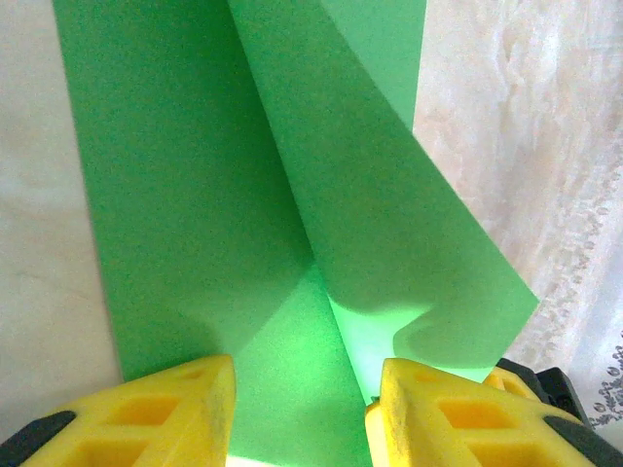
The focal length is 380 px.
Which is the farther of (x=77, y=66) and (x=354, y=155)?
(x=354, y=155)

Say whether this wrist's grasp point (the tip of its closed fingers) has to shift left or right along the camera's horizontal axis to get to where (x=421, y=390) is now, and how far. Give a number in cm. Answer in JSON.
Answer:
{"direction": "right", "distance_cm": 2.1}

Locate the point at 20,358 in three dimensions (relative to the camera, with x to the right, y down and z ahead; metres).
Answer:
(-0.050, 0.021, 0.067)

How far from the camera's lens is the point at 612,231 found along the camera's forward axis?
485 mm

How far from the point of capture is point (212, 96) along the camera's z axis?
0.252 feet

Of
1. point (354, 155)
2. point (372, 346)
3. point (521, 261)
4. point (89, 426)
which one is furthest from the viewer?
point (521, 261)

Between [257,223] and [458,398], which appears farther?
[257,223]

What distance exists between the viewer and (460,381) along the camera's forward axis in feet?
0.250

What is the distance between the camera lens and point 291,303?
0.103m

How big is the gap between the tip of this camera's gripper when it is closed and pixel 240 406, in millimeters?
22

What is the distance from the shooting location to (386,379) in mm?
88

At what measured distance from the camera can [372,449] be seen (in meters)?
0.122

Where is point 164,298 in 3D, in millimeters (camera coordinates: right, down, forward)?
(-30, 13, 81)

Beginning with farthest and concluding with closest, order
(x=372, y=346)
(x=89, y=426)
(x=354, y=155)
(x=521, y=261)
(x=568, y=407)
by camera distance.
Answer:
1. (x=521, y=261)
2. (x=568, y=407)
3. (x=372, y=346)
4. (x=354, y=155)
5. (x=89, y=426)

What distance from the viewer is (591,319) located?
568 mm

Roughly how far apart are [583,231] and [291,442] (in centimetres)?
37.1

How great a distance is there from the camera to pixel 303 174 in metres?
0.087

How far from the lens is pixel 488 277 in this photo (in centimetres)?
8.9

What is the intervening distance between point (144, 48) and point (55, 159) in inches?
0.96

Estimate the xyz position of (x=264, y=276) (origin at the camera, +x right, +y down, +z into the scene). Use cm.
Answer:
(-1.0, 1.0, 9.6)

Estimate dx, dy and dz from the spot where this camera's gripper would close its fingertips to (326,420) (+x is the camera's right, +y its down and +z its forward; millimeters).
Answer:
(6, 25, 28)

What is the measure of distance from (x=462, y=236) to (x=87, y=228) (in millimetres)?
77

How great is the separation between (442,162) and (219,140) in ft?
0.320

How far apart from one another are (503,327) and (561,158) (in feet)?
0.686

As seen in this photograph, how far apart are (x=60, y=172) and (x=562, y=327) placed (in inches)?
19.47

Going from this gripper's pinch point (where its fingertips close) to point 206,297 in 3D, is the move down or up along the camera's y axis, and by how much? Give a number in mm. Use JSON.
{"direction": "up", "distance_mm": 20}

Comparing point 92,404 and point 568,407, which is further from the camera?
point 568,407
